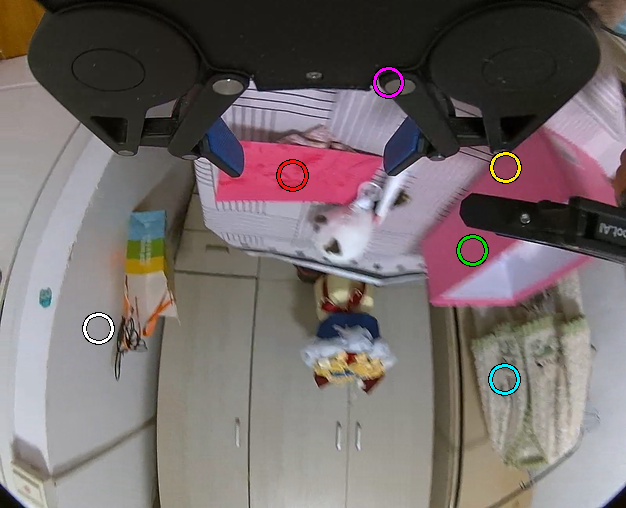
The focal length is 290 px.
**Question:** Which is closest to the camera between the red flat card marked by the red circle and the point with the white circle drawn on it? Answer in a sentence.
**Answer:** The nearer to the camera, of the red flat card marked by the red circle and the point with the white circle drawn on it, is the red flat card marked by the red circle.

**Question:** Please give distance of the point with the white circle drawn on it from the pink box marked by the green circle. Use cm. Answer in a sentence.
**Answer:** The 3D distance between the point with the white circle drawn on it and the pink box marked by the green circle comes to 74.4 centimetres.

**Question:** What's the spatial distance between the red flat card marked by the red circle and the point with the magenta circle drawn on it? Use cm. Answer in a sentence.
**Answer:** The Euclidean distance from the red flat card marked by the red circle to the point with the magenta circle drawn on it measures 25.3 centimetres.

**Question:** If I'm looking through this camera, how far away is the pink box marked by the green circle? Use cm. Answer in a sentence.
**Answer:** The depth of the pink box marked by the green circle is 33.0 centimetres.

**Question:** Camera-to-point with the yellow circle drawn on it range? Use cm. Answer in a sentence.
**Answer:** In camera coordinates, the point with the yellow circle drawn on it has a depth of 27.6 centimetres.

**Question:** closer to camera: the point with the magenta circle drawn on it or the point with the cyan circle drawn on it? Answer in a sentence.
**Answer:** Of the point with the magenta circle drawn on it and the point with the cyan circle drawn on it, the camera is closer to the point with the magenta circle drawn on it.

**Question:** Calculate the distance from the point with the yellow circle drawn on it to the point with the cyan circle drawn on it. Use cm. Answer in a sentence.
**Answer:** The point with the cyan circle drawn on it lies at a distance from the point with the yellow circle drawn on it of about 114.1 centimetres.

